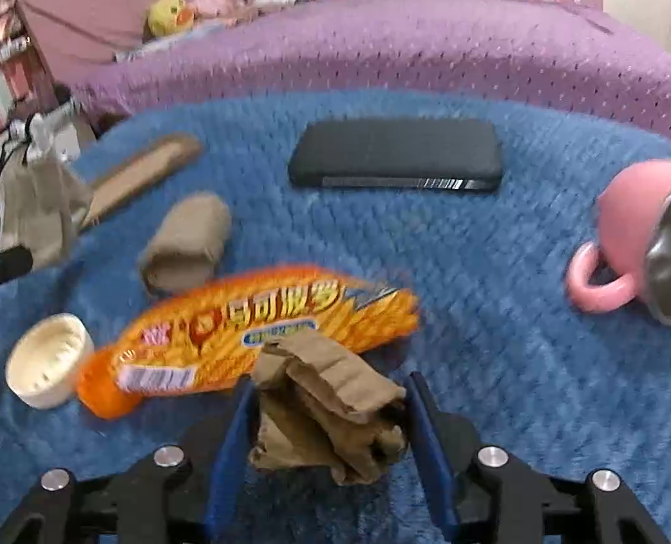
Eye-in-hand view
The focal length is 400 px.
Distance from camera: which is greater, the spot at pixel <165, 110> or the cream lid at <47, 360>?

The spot at pixel <165, 110>

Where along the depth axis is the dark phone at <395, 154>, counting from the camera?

0.270 m

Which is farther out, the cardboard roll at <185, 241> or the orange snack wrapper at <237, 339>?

The cardboard roll

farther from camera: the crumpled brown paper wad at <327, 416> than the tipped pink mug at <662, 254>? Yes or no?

No

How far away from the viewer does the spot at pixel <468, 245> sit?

0.212 m

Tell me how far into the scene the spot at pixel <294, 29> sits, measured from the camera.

1.093 m

